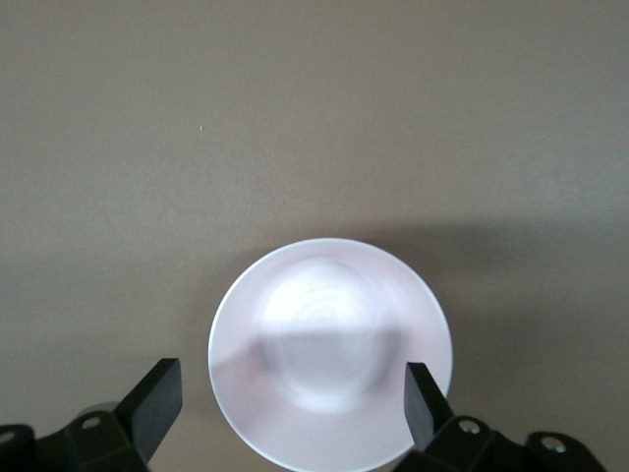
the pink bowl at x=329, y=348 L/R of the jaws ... right
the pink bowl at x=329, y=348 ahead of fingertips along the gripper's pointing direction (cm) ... 6.5
